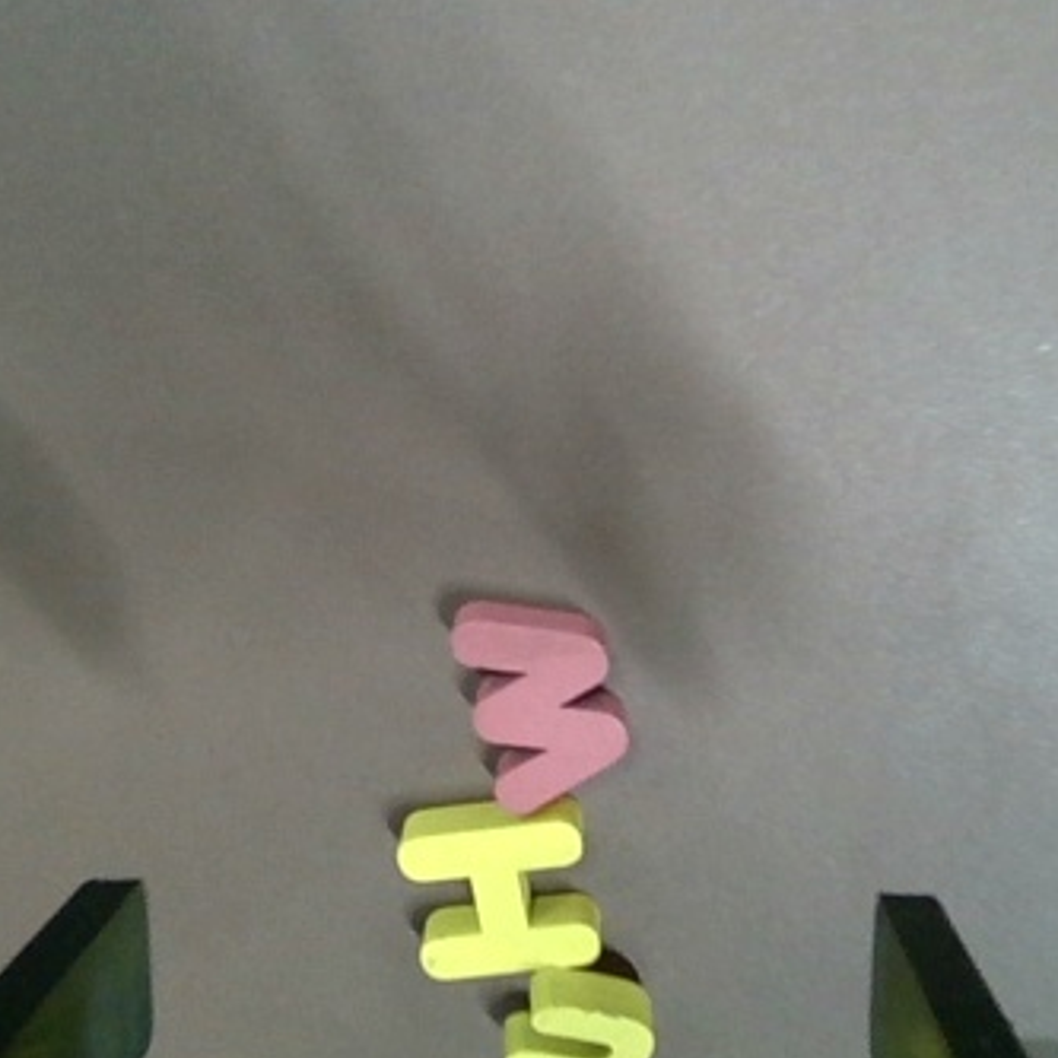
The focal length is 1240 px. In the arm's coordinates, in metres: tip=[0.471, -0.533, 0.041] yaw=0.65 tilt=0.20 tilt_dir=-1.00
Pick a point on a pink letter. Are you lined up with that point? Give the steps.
Pink letter: pixel (541, 706)
Where the gripper would land: (531, 803)
Error right in the picture ≈ 0.002 m
Error up in the picture ≈ 0.017 m
Picture right, in the arm's axes = (cos(yaw), sin(yaw)) = (cos(0.65), sin(0.65)) = (0.796, 0.605)
Picture up, in the arm's axes = (-sin(yaw), cos(yaw)) = (-0.605, 0.796)
Move = error right * picture right + error up * picture up = 0.002 * (0.796, 0.605) + 0.017 * (-0.605, 0.796) = (-0.009, 0.015) m
New position = tip + move = (0.471, -0.533) + (-0.009, 0.015) = (0.462, -0.518) m
Length of the move = sqrt((-0.009)^2 + 0.015^2) = 0.017 m
Lined up (within 0.02 m)? 0.017 < 0.02, so yes
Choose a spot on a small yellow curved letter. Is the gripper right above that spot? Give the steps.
Small yellow curved letter: pixel (583, 1021)
Where the gripper would land: (531, 803)
Error right in the picture ≈ 0.008 m
Error up in the picture ≈ -0.041 m
Picture right, in the arm's axes = (cos(yaw), sin(yaw)) = (cos(0.65), sin(0.65)) = (0.796, 0.605)
Picture up, in the arm's axes = (-sin(yaw), cos(yaw)) = (-0.605, 0.796)
Move = error right * picture right + error up * picture up = 0.008 * (0.796, 0.605) + (-0.041) * (-0.605, 0.796) = (0.031, -0.028) m
New position = tip + move = (0.471, -0.533) + (0.031, -0.028) = (0.502, -0.561) m
Length of the move = sqrt(0.031^2 + (-0.028)^2) = 0.042 m
Lined up (within 0.02 m)? 0.042 >= 0.02, so no
